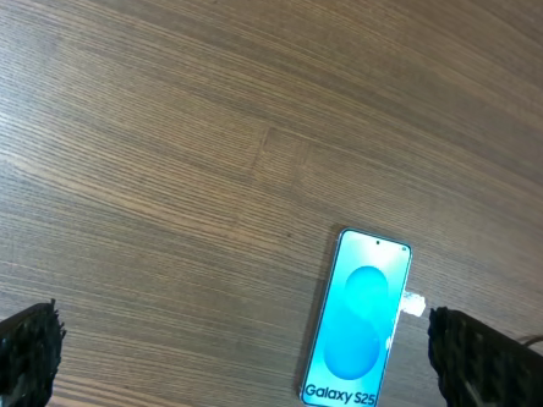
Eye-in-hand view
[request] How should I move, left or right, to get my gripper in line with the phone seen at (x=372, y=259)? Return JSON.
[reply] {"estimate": "right"}
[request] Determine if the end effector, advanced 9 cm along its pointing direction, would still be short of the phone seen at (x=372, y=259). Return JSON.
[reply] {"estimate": true}
